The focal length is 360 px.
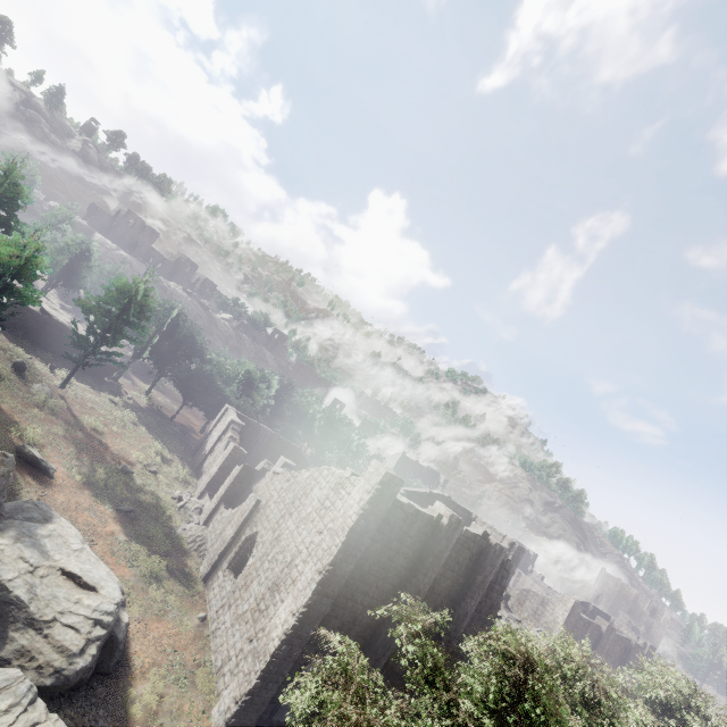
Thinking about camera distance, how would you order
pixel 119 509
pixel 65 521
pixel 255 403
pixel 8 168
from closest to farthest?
pixel 65 521 < pixel 119 509 < pixel 8 168 < pixel 255 403

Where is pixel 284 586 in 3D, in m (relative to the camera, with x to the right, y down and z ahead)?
(-3.79, 10.73, 17.47)

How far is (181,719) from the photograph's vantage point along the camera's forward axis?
47.7ft

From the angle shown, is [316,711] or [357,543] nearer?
[316,711]

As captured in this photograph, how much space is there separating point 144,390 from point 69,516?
3366 centimetres

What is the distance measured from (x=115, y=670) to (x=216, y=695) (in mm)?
4701

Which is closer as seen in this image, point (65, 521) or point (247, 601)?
point (65, 521)

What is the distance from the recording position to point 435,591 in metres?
19.4

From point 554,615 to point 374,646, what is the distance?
2826 cm

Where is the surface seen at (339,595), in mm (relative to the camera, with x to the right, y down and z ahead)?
(-1120, 10654, 16672)

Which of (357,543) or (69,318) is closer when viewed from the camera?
(357,543)

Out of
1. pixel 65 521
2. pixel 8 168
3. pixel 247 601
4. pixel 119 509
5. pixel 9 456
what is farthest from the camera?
pixel 8 168

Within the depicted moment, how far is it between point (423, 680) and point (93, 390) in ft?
128

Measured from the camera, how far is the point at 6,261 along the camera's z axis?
796 inches

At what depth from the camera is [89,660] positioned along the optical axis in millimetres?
12188

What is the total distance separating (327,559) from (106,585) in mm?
8856

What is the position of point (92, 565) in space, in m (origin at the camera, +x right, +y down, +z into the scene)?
(-11.44, 8.51, 15.34)

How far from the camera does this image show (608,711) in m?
11.8

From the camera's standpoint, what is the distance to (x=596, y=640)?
36.2 m

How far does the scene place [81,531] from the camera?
63.4 feet

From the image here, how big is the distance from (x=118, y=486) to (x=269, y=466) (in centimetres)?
1520

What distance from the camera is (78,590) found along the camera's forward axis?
45.5ft

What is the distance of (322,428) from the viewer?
77.5m
